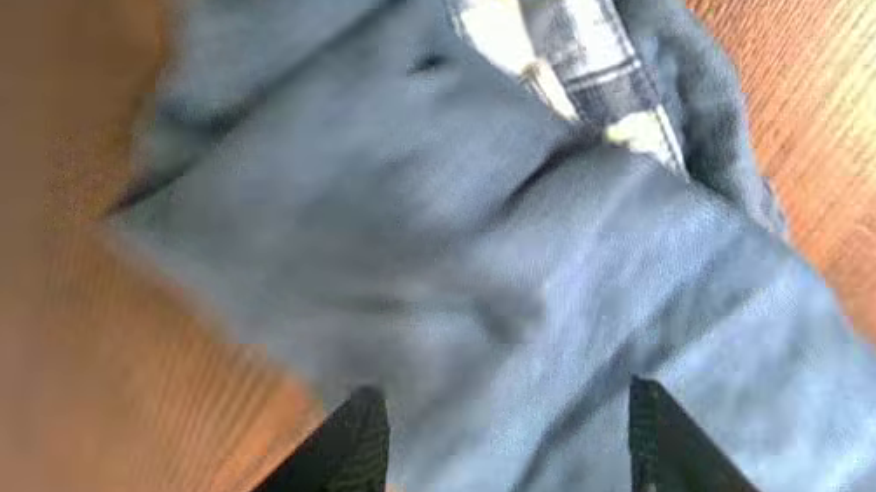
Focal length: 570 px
- By how much should the gripper move forward to bring its tips level with the denim garment at (x=508, y=211)?
- Looks like 0.033 m.
- Measure the sideways offset of the denim garment at (x=508, y=211) from the jaws.
- My estimate is 0.005 m right.
